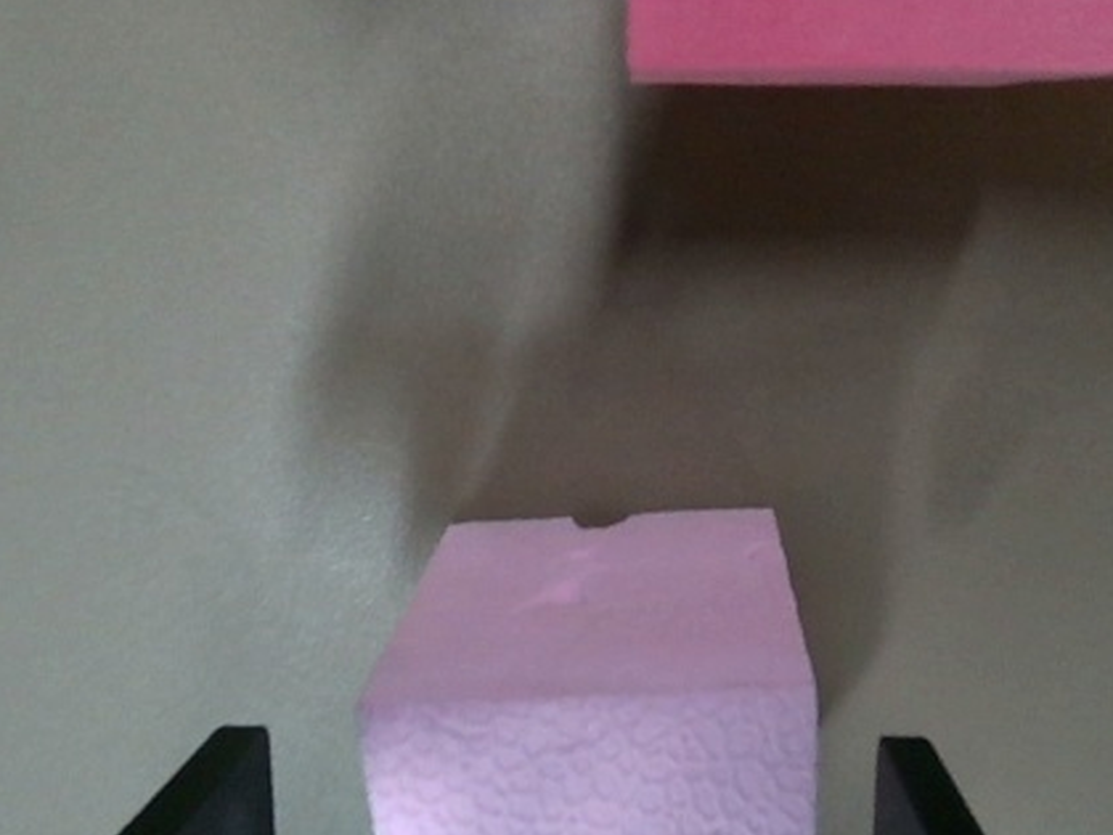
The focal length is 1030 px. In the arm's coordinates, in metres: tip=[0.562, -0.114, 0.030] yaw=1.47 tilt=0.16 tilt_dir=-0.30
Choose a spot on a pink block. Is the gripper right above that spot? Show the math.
Pink block: at (592, 719)
Going straight down, the gripper lands at: (574, 789)
Error right in the image: about 0.005 m
Error up in the image: about 0.029 m
Image right, in the arm's axes = (cos(yaw), sin(yaw)) = (cos(1.47), sin(1.47)) = (0.101, 0.995)
Image up, in the arm's axes = (-sin(yaw), cos(yaw)) = (-0.995, 0.101)
Move = error right * image right + error up * image up = 0.005 * (0.101, 0.995) + 0.029 * (-0.995, 0.101) = (-0.028, 0.008) m
Goal = tip + move = (0.562, -0.114) + (-0.028, 0.008) = (0.534, -0.106) m
Length of the move = sqrt((-0.028)^2 + 0.008^2) = 0.029 m
Lined up (within 0.02 m)? 0.029 >= 0.02, so no
